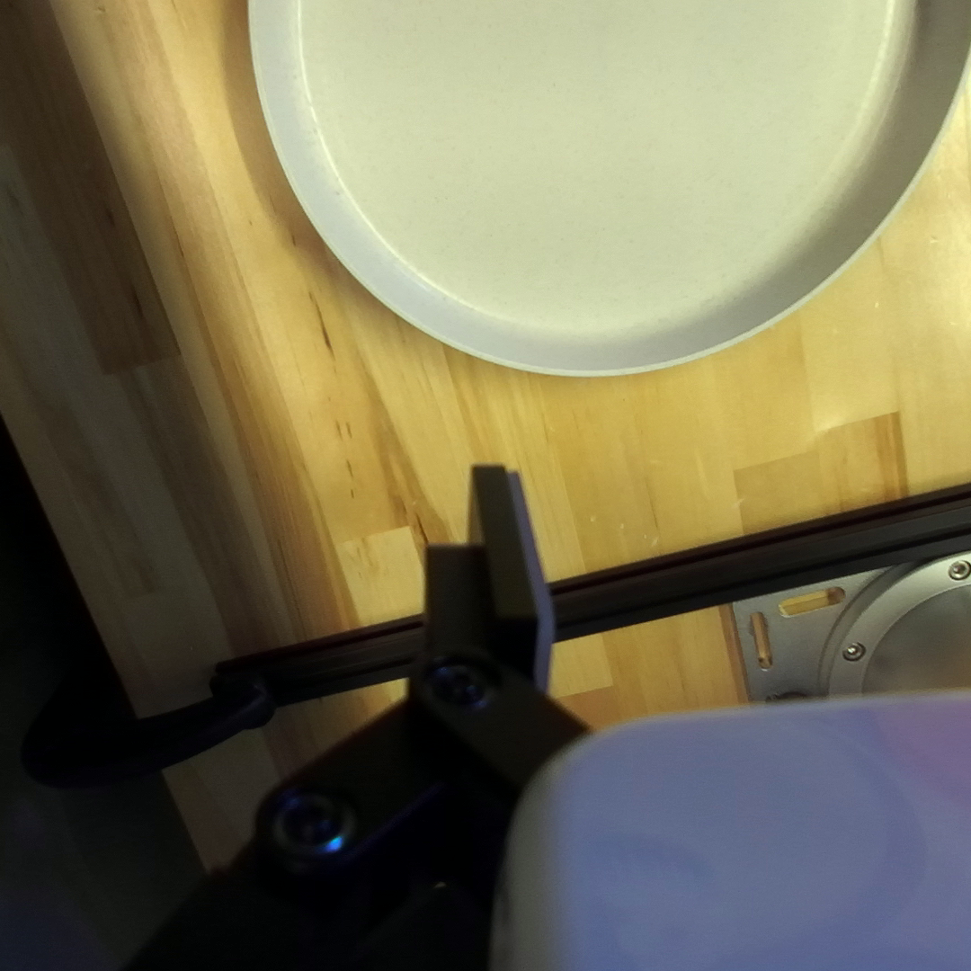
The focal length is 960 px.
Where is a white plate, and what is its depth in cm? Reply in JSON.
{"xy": [596, 173], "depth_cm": 36.2}
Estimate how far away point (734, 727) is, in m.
0.08
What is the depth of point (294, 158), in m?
0.35
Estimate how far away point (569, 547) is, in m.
0.42
